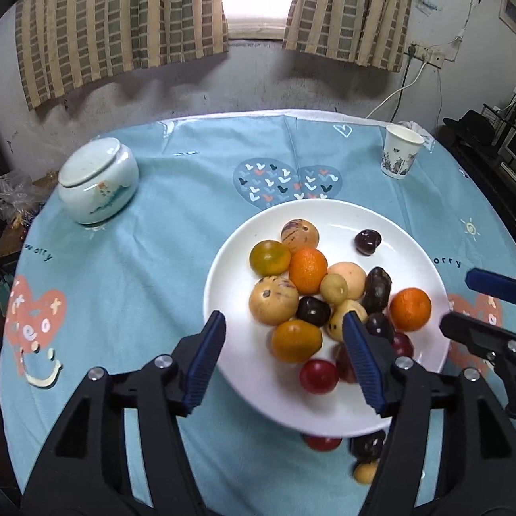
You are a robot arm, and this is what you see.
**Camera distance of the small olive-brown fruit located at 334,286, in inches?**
Roughly 8.1 in from the viewpoint.

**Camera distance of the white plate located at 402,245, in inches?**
Roughly 10.8 in from the viewpoint.

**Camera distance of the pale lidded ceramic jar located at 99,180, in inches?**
Roughly 9.3 in from the viewpoint.

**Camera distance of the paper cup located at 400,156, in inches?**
Roughly 14.0 in from the viewpoint.

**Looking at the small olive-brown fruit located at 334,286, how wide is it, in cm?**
Just about 2.8 cm.

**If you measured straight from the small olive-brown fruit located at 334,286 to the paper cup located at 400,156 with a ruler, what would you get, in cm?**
About 28.8 cm, straight-line.

